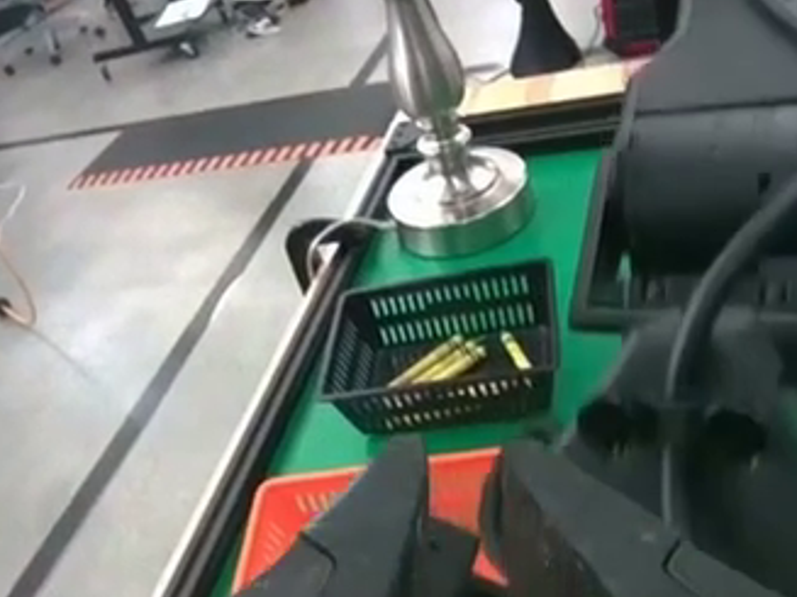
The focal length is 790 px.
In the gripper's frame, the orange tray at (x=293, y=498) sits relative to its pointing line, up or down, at 188 mm down.
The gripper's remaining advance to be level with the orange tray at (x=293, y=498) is 297 mm.
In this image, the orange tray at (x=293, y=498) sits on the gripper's left.
